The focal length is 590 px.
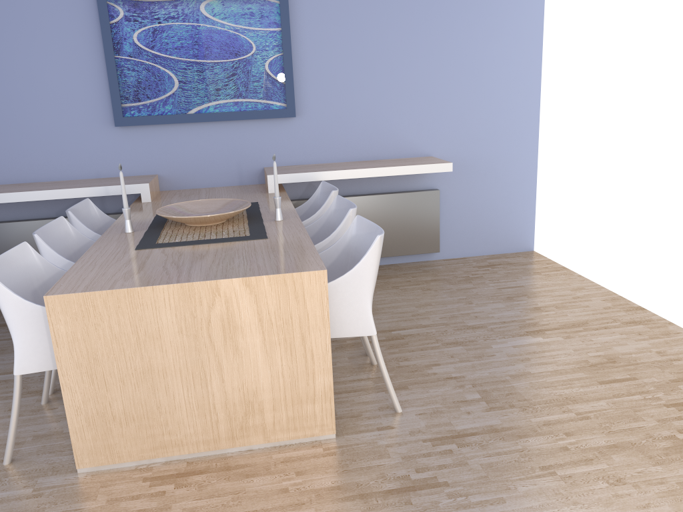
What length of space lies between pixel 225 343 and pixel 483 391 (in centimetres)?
124

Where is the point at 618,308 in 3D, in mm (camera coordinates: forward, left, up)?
(3629, -1700, -321)

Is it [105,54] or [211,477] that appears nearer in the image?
[211,477]

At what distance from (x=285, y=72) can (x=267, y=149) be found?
561 millimetres

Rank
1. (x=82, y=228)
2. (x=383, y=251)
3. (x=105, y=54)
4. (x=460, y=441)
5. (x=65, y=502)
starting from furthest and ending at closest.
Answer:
(x=383, y=251) → (x=105, y=54) → (x=82, y=228) → (x=460, y=441) → (x=65, y=502)

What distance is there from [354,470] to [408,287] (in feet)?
6.96

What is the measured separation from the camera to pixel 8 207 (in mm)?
4158

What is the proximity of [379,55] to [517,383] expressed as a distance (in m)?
2.64

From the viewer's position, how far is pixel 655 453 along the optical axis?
7.27 ft

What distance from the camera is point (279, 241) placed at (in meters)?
2.67

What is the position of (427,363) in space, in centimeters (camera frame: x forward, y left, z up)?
(302, -44, -55)

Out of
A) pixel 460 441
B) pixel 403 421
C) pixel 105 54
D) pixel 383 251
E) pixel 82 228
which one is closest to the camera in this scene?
pixel 460 441

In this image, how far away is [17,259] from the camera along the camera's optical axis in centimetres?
252

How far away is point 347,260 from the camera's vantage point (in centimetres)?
284

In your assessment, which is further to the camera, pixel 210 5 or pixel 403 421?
pixel 210 5

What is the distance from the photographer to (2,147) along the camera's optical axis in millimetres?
4052

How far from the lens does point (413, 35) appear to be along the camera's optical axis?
4.33 metres

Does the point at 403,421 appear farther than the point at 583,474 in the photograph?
Yes

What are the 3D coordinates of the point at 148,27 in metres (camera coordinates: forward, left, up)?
(3.96, 1.29, 1.53)

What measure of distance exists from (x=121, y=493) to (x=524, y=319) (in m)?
2.40

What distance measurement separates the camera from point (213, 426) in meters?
2.30

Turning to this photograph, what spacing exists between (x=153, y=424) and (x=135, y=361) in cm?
27

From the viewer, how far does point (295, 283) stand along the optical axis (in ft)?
7.25
